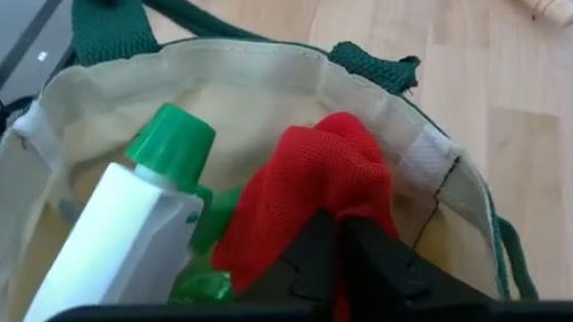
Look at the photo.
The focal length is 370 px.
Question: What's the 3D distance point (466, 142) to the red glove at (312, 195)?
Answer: ~0.176 metres

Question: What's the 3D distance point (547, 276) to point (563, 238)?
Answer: ~0.025 metres

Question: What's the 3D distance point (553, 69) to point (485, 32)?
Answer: ~0.053 metres

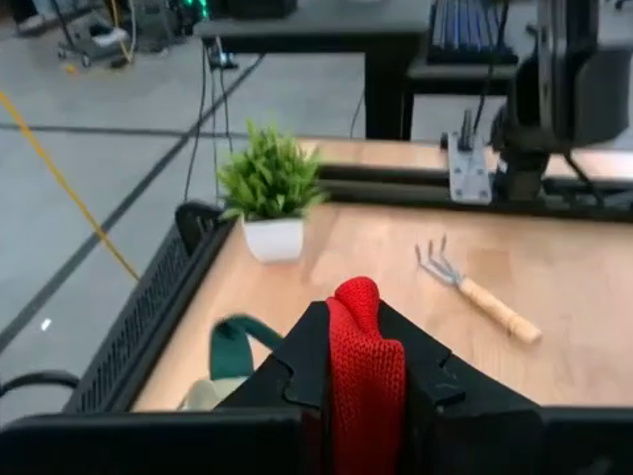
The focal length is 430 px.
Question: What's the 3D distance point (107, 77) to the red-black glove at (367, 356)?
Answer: ~4.340 metres

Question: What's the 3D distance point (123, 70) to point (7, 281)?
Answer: ~2.676 metres

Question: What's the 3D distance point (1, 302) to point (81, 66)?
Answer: ~3.116 metres

